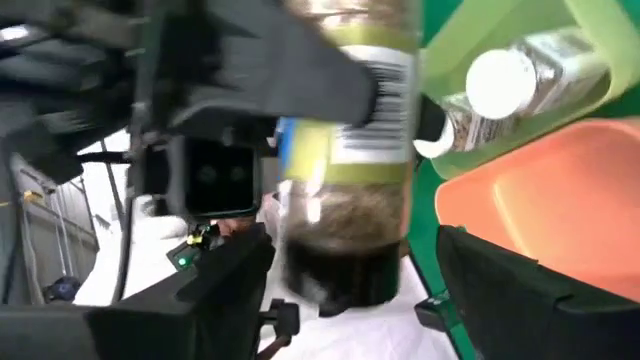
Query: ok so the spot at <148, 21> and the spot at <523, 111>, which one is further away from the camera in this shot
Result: the spot at <523, 111>
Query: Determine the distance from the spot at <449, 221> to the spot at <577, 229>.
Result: 12 centimeters
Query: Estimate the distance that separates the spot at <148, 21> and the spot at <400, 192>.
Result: 9 centimeters
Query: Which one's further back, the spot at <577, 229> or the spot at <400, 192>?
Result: the spot at <577, 229>
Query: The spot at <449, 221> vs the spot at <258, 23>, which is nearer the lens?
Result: the spot at <258, 23>
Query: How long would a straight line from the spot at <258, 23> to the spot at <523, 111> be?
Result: 20 centimeters
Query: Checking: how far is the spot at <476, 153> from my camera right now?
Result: 36 centimeters
